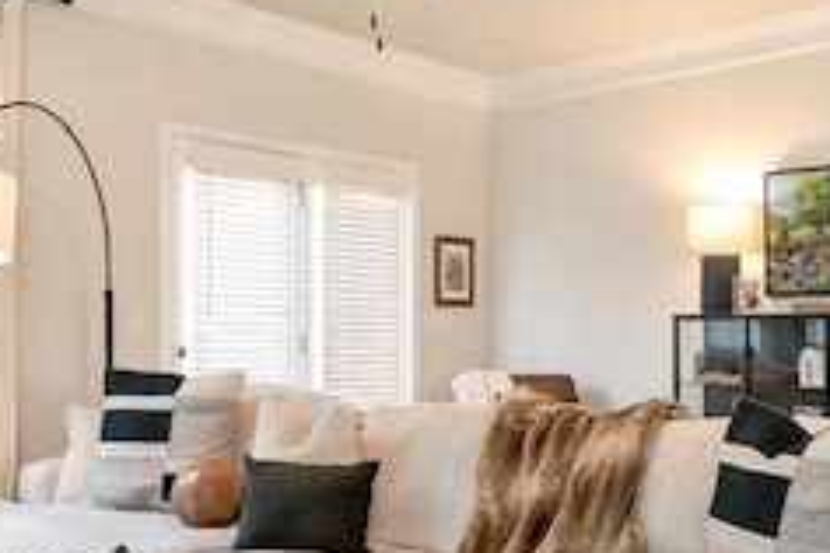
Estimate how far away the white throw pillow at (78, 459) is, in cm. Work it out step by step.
Edges: (82, 403), (68, 504)
Real span ≈ 38.8 cm
Span in the image = √((82 − 68)² + (504 − 403)²) = 102 px
Focal length ≈ 1010 px
Depth = focal length × real span / span in the image = 1010 × 38.8 / 102 = 384.2 cm
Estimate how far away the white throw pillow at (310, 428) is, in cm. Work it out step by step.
Edges: (252, 425), (361, 432)
Real span ≈ 36.9 cm
Span in the image = √((361 − 252)² + (432 − 425)²) = 109 px
Depth = focal length × real span / span in the image = 1010 × 36.9 / 109 = 341.9 cm
